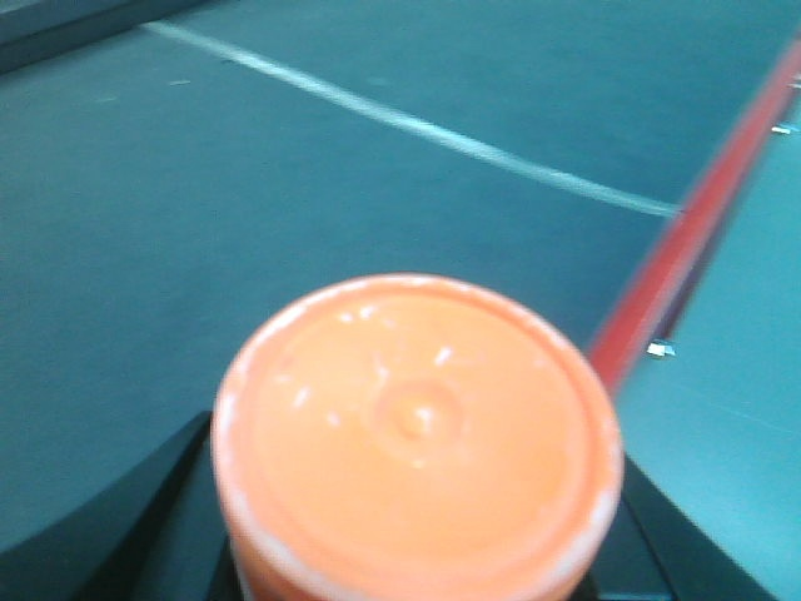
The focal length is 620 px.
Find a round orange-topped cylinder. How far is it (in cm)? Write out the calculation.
Position in the image: (416, 438)
Edges: (213, 437), (618, 437)
Size in the image = 618 - 213 = 405 px
Physical size ~ 5.4 cm
Depth = focal length * physical size / size in the image = 620 * 5.4 / 405 = 8.3 cm
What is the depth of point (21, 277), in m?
0.61
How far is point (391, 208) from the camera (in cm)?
69.4
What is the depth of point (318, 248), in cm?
64.2
